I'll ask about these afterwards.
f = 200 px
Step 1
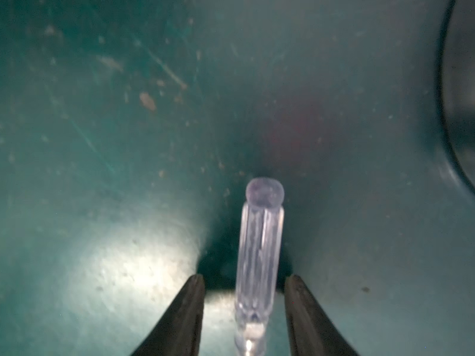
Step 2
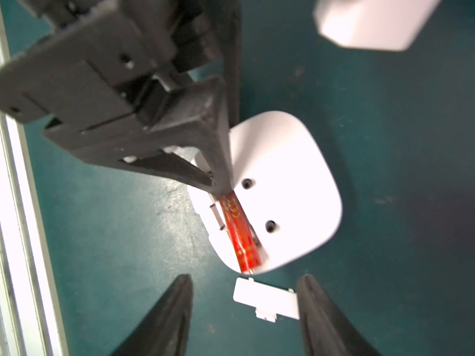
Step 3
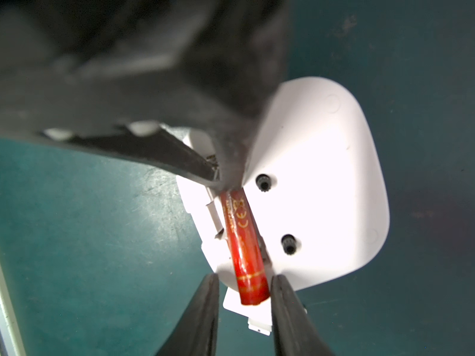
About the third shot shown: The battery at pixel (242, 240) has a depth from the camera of 9 cm.
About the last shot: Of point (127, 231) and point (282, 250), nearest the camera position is point (282, 250).
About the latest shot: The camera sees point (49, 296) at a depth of 16 cm.
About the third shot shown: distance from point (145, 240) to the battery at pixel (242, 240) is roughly 9 cm
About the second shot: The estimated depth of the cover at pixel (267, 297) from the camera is 17 cm.
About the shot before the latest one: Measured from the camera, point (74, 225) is 20 cm away.
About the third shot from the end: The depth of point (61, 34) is 9 cm.
